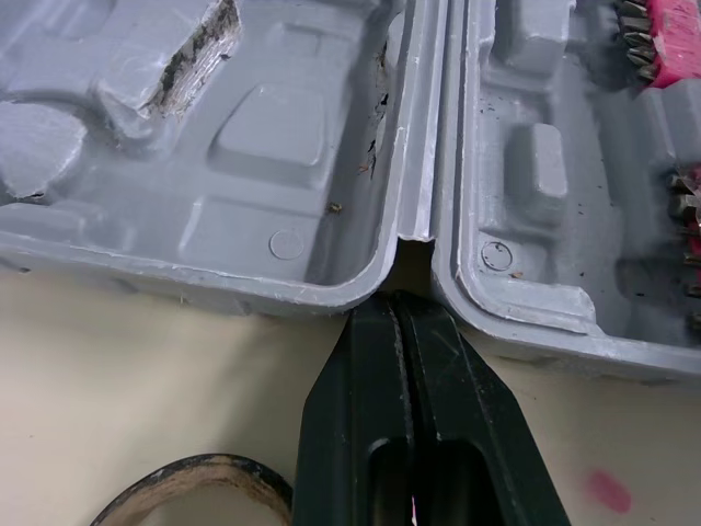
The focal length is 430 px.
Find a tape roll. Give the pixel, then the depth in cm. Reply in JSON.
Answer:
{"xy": [198, 475], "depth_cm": 8.1}

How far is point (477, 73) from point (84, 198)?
3.97 inches

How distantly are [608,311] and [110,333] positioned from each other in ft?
0.378

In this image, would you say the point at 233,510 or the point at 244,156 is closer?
the point at 233,510

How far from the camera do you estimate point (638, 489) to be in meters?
0.088

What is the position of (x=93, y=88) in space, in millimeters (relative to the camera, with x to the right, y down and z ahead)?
(-67, -46, 107)

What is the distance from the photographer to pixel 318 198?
0.354 ft

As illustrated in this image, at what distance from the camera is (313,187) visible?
10.9 centimetres

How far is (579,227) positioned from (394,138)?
57 mm

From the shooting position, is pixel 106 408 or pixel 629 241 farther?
pixel 629 241

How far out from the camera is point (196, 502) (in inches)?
3.24

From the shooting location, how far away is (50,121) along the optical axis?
105mm

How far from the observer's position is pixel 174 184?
10.8cm

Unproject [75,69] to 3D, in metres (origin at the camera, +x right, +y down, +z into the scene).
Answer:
(-0.075, -0.053, 0.112)

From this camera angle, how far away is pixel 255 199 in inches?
4.22

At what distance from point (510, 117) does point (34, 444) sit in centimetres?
14.2

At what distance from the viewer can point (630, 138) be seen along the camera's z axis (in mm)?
121
